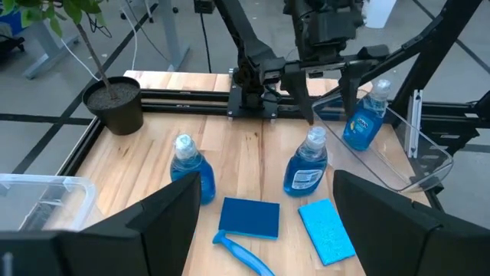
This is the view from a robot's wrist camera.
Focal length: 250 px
If you kept only the pixel columns with index below width / 2, would the light blue sponge near column 322, row 221 still be visible? no
Which way must the camera pan, left or right, for the light blue sponge near column 322, row 221 to arrive at the middle of the frame? right
